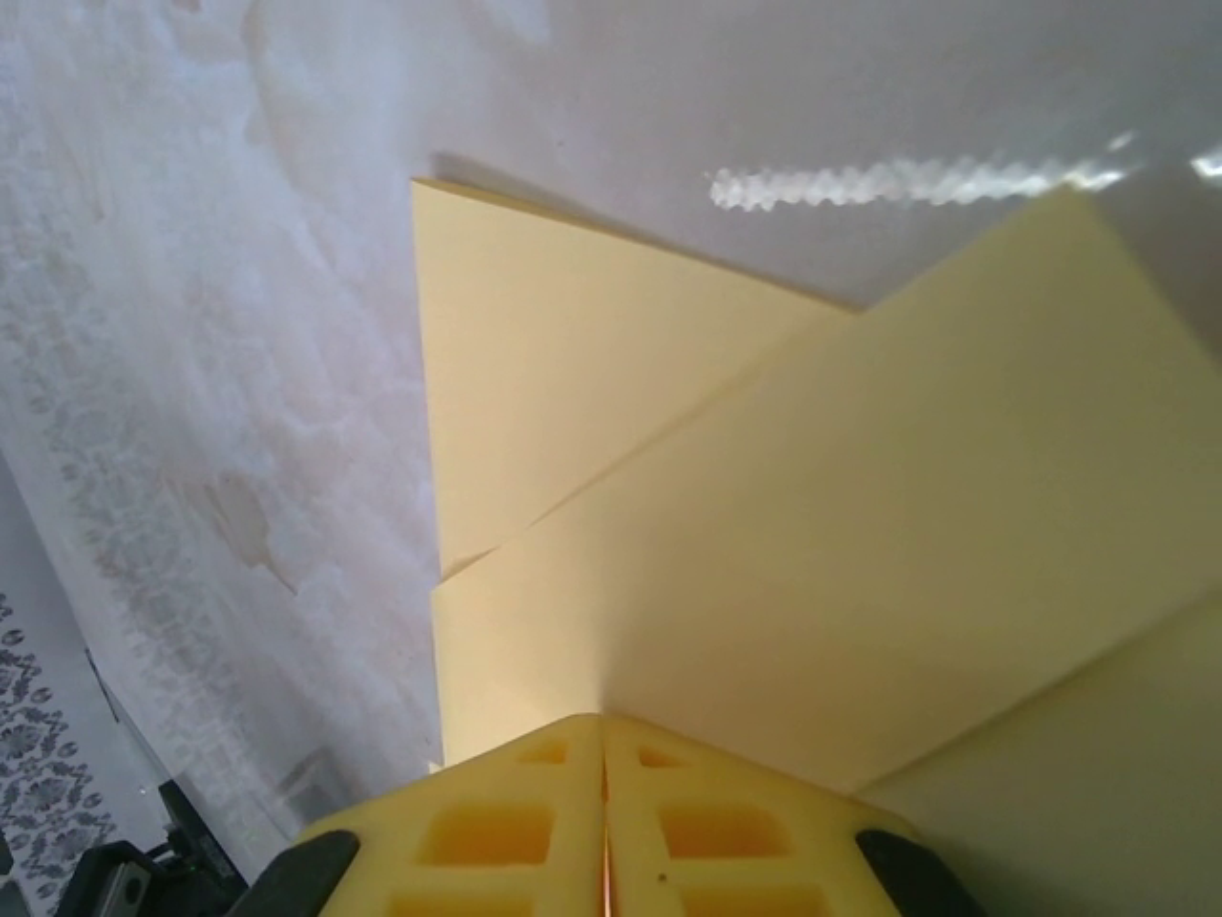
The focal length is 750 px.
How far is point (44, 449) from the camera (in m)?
0.361
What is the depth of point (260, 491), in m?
0.154
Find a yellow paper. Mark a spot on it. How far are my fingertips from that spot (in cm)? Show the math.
Where the fingertips would meet: pixel (616, 750), depth ≈ 9.3 cm
Yellow paper: pixel (957, 497), depth ≈ 5.0 cm
Ahead = object depth - fingertip depth = 5.0 - 9.3 = -4.3 cm
Right of the fingertips ≈ 2.3 cm
Down from the fingertips ≈ -3.3 cm
Distance = √(ahead² + right² + down²) = √((-4.3)² + 2.3² + (-3.3)²) = 5.9 cm
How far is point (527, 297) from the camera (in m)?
0.074
